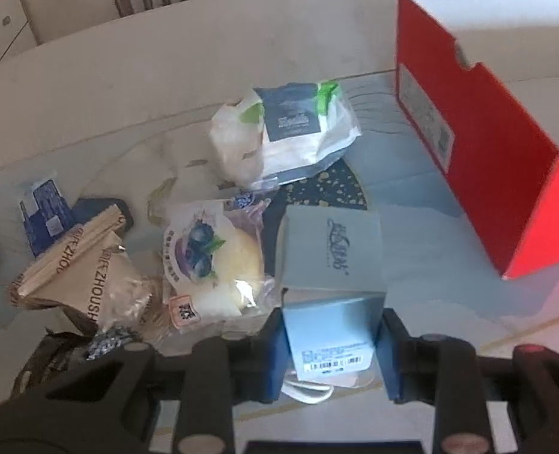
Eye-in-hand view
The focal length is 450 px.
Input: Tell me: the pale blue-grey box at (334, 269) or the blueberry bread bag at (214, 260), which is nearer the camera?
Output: The pale blue-grey box
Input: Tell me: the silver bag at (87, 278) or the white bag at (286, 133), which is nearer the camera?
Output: The silver bag
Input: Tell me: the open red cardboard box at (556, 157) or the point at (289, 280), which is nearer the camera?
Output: The point at (289, 280)
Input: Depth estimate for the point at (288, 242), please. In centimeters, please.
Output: 12.4 centimeters
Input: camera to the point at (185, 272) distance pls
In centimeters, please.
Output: 25.9 centimeters
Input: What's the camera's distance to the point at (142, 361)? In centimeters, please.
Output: 8.6 centimeters
